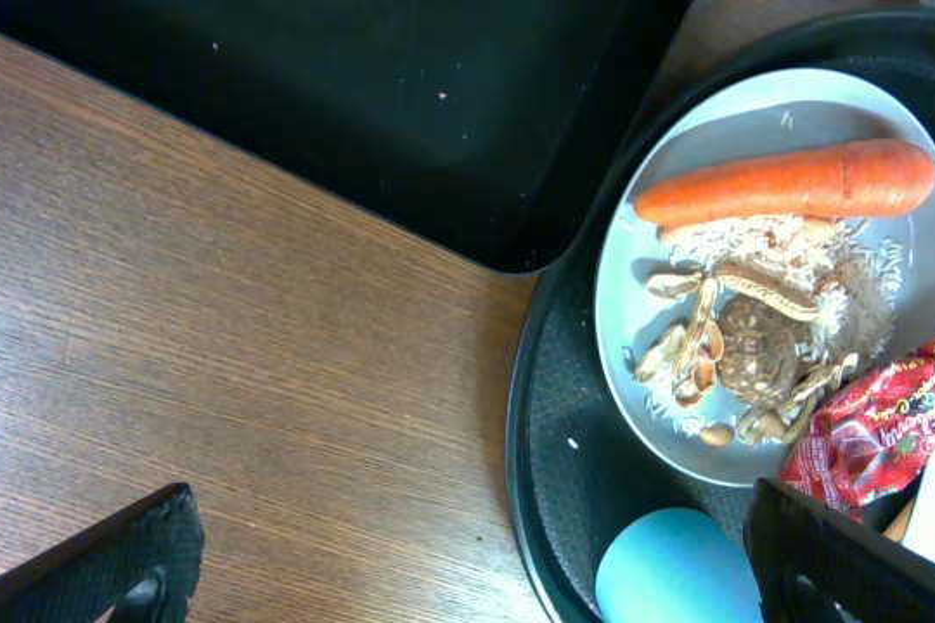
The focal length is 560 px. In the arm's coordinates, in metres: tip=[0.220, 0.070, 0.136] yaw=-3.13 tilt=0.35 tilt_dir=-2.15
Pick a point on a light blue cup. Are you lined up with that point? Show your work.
Light blue cup: at (674, 568)
Where the gripper would land: (406, 337)
Error right in the image ~ 0.116 m
Error up in the image ~ -0.104 m
Image right, in the arm's axes = (cos(yaw), sin(yaw)) = (cos(-3.13), sin(-3.13)) = (-1.000, -0.012)
Image up, in the arm's axes = (-sin(yaw), cos(yaw)) = (0.012, -1.000)
Move = error right * image right + error up * image up = 0.116 * (-1.000, -0.012) + (-0.104) * (0.012, -1.000) = (-0.117, 0.103) m
New position = tip + move = (0.220, 0.070) + (-0.117, 0.103) = (0.103, 0.173) m
Length of the move = sqrt((-0.117)**2 + 0.103**2) = 0.156 m
Lined up (within 0.02 m)? 0.156 >= 0.02, so no
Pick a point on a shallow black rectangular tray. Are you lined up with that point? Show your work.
Shallow black rectangular tray: at (355, 104)
Where the gripper would land: (406, 337)
Error right in the image ~ -0.019 m
Error up in the image ~ 0.092 m
Image right, in the arm's axes = (cos(yaw), sin(yaw)) = (cos(-3.13), sin(-3.13)) = (-1.000, -0.012)
Image up, in the arm's axes = (-sin(yaw), cos(yaw)) = (0.012, -1.000)
Move = error right * image right + error up * image up = -0.019 * (-1.000, -0.012) + 0.092 * (0.012, -1.000) = (0.020, -0.092) m
New position = tip + move = (0.220, 0.070) + (0.020, -0.092) = (0.240, -0.022) m
Length of the move = sqrt(0.020**2 + (-0.092)**2) = 0.094 m
Lined up (within 0.02 m)? 0.094 >= 0.02, so no
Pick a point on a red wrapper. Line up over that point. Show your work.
Red wrapper: at (873, 424)
Where the gripper would land: (406, 337)
Error right in the image ~ 0.210 m
Error up in the image ~ -0.040 m
Image right, in the arm's axes = (cos(yaw), sin(yaw)) = (cos(-3.13), sin(-3.13)) = (-1.000, -0.012)
Image up, in the arm's axes = (-sin(yaw), cos(yaw)) = (0.012, -1.000)
Move = error right * image right + error up * image up = 0.210 * (-1.000, -0.012) + (-0.040) * (0.012, -1.000) = (-0.210, 0.037) m
New position = tip + move = (0.220, 0.070) + (-0.210, 0.037) = (0.010, 0.107) m
Length of the move = sqrt((-0.210)**2 + 0.037**2) = 0.213 m
Lined up to begin with (within 0.02 m)? 0.213 >= 0.02, so no
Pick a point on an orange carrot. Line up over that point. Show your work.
Orange carrot: at (786, 182)
Where the gripper would land: (406, 337)
Error right in the image ~ 0.155 m
Error up in the image ~ 0.066 m
Image right, in the arm's axes = (cos(yaw), sin(yaw)) = (cos(-3.13), sin(-3.13)) = (-1.000, -0.012)
Image up, in the arm's axes = (-sin(yaw), cos(yaw)) = (0.012, -1.000)
Move = error right * image right + error up * image up = 0.155 * (-1.000, -0.012) + 0.066 * (0.012, -1.000) = (-0.154, -0.068) m
New position = tip + move = (0.220, 0.070) + (-0.154, -0.068) = (0.066, 0.002) m
Length of the move = sqrt((-0.154)**2 + (-0.068)**2) = 0.168 m
Lined up to begin with (within 0.02 m)? 0.168 >= 0.02, so no
